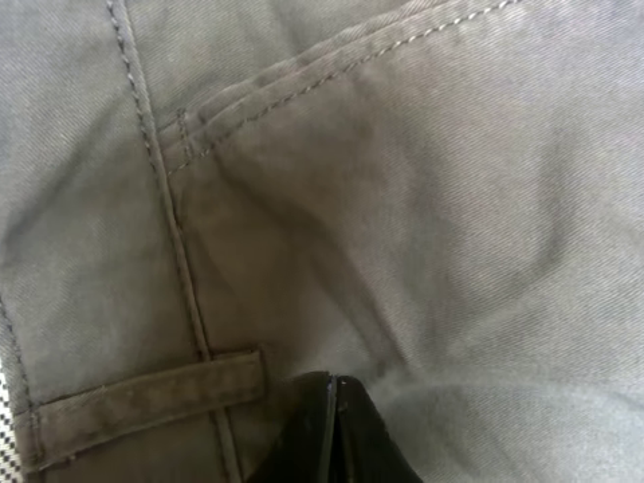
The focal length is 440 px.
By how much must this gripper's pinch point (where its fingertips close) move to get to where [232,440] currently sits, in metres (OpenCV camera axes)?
(-0.022, 0.010, 0.002)

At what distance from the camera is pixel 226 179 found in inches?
3.83

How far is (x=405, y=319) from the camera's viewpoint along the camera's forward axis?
10.1cm

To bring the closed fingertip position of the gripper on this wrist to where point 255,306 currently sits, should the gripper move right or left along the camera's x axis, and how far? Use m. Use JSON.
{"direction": "left", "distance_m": 0.018}

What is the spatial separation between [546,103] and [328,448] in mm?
94

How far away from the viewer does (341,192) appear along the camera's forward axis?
10.0cm

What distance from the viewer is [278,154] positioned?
0.321 ft

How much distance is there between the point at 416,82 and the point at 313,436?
80mm

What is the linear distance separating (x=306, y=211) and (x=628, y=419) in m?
0.097

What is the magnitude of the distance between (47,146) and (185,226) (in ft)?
0.106

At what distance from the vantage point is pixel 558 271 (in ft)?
0.343

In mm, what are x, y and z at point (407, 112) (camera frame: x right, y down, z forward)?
(20, -30, 102)

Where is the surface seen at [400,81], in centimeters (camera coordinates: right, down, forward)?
(1.8, -3.8, 10.1)

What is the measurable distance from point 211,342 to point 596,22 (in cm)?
12.0

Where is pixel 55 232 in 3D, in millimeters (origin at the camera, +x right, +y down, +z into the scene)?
(-56, -2, 94)

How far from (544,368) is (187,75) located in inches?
4.23

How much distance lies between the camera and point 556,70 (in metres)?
0.105

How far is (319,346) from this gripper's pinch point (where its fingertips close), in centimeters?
1.1

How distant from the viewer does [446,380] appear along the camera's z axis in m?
0.102

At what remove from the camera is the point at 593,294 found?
4.14 inches

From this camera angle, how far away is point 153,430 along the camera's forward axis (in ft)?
0.311
